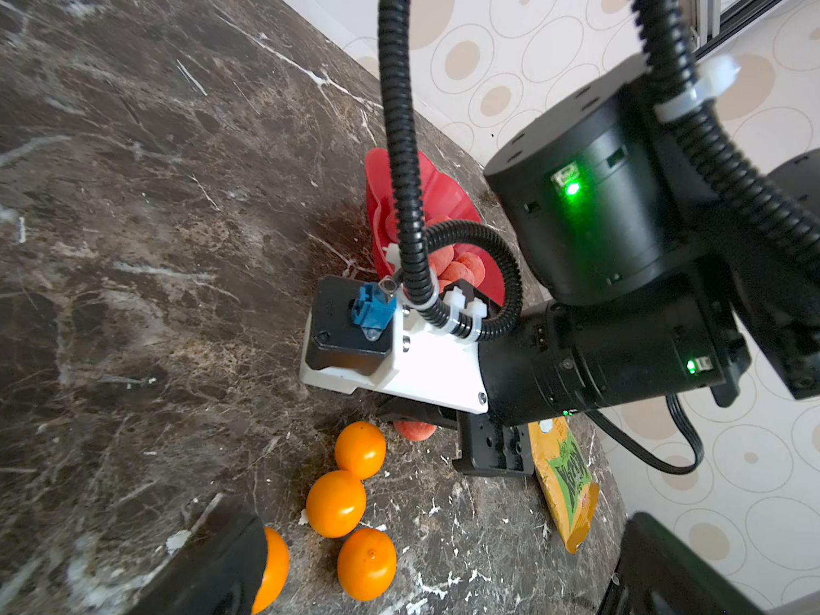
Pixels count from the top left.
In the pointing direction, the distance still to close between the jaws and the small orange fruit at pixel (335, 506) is 7.4 cm.
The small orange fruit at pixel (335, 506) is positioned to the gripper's left.
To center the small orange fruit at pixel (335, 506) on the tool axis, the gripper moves 5.7 cm left and 8.4 cm down.
